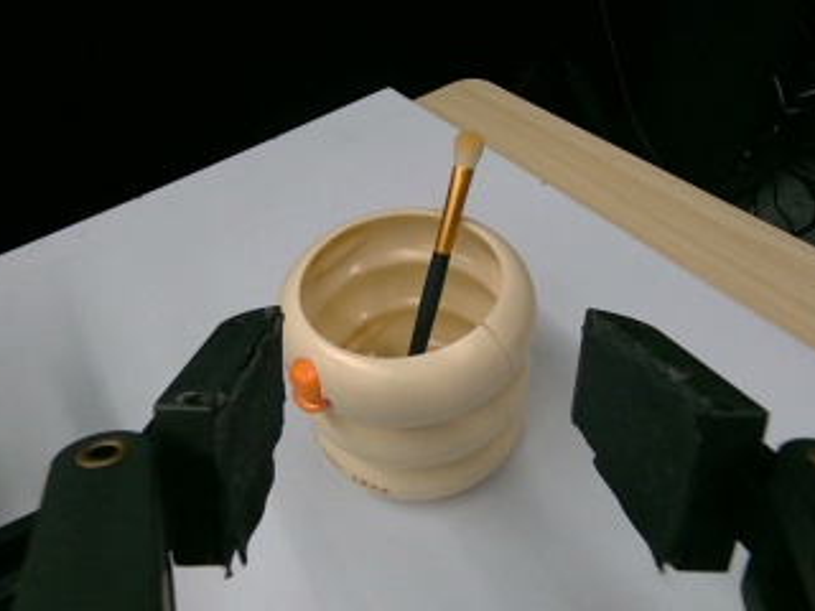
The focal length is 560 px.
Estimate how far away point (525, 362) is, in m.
0.229
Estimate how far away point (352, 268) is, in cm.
25.7
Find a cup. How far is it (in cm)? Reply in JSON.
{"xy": [416, 416], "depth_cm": 19.6}
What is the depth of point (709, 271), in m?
0.351
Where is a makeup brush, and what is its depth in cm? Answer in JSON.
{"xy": [454, 210], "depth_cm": 23.1}
